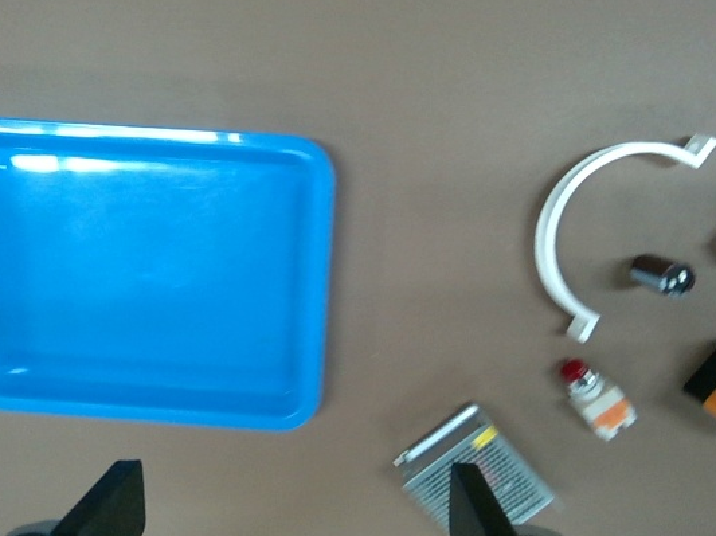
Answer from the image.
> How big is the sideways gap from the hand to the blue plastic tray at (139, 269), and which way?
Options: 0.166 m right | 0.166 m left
0.166 m left
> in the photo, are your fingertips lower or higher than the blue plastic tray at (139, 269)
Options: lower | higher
lower
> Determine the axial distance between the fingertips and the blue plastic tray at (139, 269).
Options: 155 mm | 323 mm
323 mm
